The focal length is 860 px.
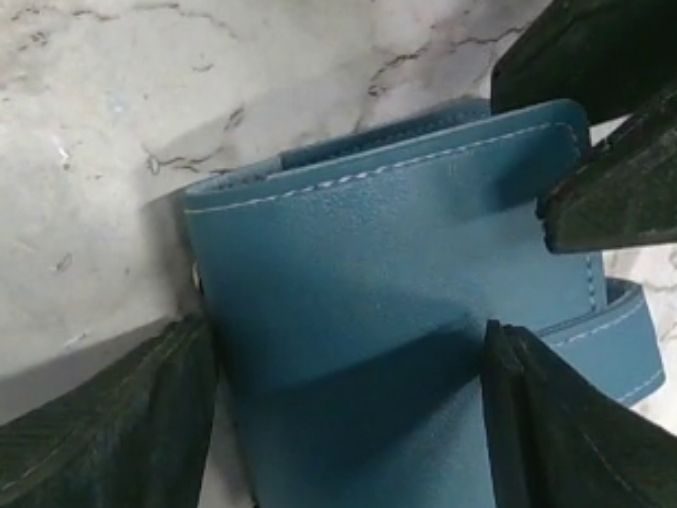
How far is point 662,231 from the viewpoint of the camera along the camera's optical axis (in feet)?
0.427

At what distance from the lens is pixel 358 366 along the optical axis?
14.7cm

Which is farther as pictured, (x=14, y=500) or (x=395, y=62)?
(x=395, y=62)

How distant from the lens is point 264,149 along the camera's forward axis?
6.34 inches

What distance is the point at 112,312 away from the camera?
146 mm

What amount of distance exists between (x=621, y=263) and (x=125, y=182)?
0.146 metres

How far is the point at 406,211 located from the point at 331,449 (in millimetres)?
44

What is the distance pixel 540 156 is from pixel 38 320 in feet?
0.288

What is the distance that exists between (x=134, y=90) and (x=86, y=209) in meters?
0.021

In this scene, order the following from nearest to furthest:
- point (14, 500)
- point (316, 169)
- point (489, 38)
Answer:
point (14, 500), point (316, 169), point (489, 38)

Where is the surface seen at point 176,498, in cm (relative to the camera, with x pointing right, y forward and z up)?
(-2.4, 12.9, -3.6)

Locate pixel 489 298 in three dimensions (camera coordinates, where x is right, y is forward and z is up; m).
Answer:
(0.027, 0.152, -0.008)

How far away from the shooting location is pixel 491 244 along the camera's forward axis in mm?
150

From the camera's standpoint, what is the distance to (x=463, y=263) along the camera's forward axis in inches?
5.85

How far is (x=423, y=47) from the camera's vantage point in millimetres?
182

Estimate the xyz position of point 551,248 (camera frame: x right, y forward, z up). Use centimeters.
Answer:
(3.3, 13.3, 0.1)

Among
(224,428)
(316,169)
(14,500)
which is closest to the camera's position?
(14,500)

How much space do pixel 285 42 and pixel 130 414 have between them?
0.268 feet

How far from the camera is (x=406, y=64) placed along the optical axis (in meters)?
0.179

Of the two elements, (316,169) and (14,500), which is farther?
(316,169)

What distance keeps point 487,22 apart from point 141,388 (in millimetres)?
122

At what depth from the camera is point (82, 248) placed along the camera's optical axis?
14.2 centimetres
